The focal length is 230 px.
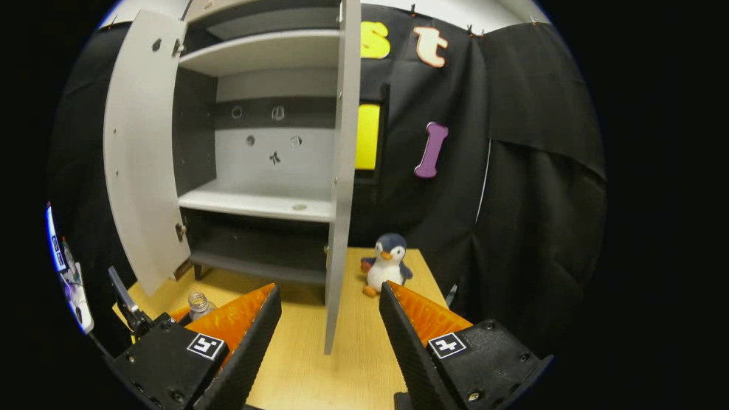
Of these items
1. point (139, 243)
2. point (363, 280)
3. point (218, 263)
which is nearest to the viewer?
point (139, 243)

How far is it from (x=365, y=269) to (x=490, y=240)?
2.360 ft

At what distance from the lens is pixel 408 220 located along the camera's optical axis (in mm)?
1095

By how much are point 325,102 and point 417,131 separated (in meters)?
0.464

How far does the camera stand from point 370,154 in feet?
2.970

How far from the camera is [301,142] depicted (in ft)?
2.164

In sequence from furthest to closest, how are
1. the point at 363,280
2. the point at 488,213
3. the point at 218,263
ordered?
1. the point at 488,213
2. the point at 363,280
3. the point at 218,263

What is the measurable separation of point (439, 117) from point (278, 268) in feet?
3.050

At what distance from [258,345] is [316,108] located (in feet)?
2.247

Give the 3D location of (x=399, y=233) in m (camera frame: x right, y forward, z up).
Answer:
(0.181, 1.122, -0.161)

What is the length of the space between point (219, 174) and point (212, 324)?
0.773 m

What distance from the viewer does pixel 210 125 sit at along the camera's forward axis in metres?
0.567

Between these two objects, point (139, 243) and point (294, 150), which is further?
point (294, 150)

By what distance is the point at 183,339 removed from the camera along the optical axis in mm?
48

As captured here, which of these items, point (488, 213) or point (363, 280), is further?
point (488, 213)

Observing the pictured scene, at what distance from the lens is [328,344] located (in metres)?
0.298

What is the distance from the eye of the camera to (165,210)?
405mm

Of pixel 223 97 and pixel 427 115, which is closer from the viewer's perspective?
pixel 223 97

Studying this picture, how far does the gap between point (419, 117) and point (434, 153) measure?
19.8 cm

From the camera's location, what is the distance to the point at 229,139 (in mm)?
626

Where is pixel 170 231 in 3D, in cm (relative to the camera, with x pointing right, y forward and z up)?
(-52.2, 42.7, -7.9)

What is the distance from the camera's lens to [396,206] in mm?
1057

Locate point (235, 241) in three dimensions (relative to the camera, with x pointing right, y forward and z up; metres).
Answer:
(-0.419, 0.635, -0.136)
